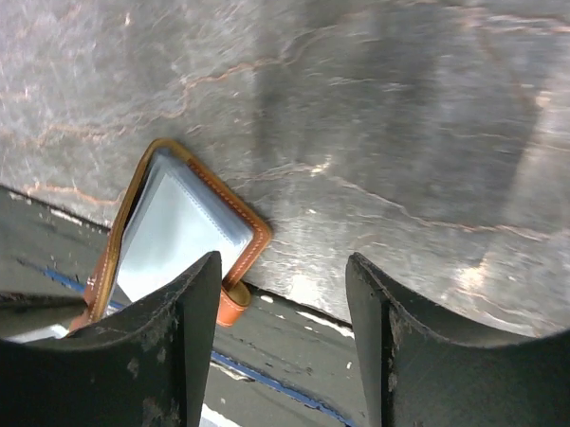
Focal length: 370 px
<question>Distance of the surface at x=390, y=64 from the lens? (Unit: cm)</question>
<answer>13.5</answer>
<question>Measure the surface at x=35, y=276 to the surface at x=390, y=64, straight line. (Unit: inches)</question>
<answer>12.5</answer>
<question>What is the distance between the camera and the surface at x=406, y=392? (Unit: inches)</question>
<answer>3.1</answer>
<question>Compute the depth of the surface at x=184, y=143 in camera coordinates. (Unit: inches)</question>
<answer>7.5</answer>
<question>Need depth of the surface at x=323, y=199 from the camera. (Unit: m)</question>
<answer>0.167</answer>
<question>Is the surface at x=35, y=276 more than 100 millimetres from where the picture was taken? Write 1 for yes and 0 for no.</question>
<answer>1</answer>
